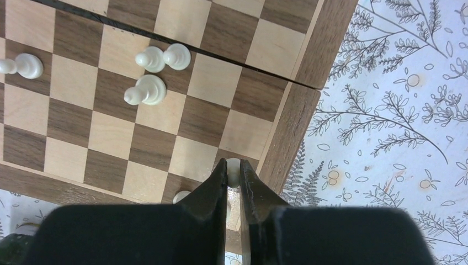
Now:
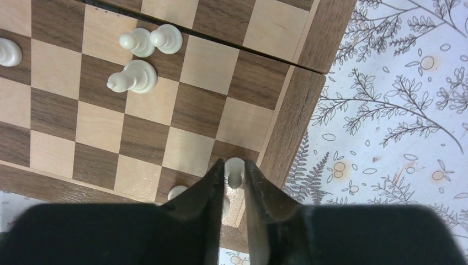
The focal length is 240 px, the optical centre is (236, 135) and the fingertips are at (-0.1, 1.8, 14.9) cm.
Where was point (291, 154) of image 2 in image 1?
[288, 162]
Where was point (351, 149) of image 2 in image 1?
[345, 158]
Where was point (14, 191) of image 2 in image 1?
[26, 194]
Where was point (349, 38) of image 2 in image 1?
[342, 57]
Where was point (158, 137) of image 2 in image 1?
[165, 145]
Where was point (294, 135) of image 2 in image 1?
[291, 145]
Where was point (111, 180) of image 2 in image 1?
[120, 185]
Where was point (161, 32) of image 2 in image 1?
[172, 51]
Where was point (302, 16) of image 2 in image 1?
[299, 39]
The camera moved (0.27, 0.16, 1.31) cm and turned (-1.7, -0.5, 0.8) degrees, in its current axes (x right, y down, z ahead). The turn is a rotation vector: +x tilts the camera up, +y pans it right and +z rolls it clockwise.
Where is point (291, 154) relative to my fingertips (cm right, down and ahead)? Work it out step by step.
Match in image 1: (288, 162)
Lens distortion: small
Without the rotation = (288, 162) rotated by (1.7, 0.5, -0.8) degrees = (290, 154)
Shift in x = 290 - 291 = -1 px, too small to triangulate
Estimated depth ≈ 16.0 cm
Right of the camera = (x - centre x) × depth / focal length = (291 - 236) × 16.0 / 240 = 3.7 cm
Down from the camera = (y - centre y) × depth / focal length = (154 - 135) × 16.0 / 240 = 1.3 cm
Offset = (right, down, depth) - fingertips = (3.7, 1.3, 16.0) - (-0.1, 1.8, 14.9) = (3.8, -0.5, 1.1) cm
Between the fingers? maybe
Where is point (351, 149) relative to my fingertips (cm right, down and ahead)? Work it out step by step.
Match in image 1: (345, 158)
Lens distortion: small
Without the rotation = (345, 158) rotated by (1.7, 0.5, -0.8) degrees = (348, 149)
Shift in x = 348 - 351 = -3 px, too small to triangulate
Estimated depth ≈ 18.4 cm
Right of the camera = (x - centre x) × depth / focal length = (351 - 236) × 18.4 / 240 = 8.8 cm
Down from the camera = (y - centre y) × depth / focal length = (149 - 135) × 18.4 / 240 = 1.1 cm
Offset = (right, down, depth) - fingertips = (8.8, 1.1, 18.4) - (-0.1, 1.8, 14.9) = (8.9, -0.7, 3.5) cm
Between the fingers? no
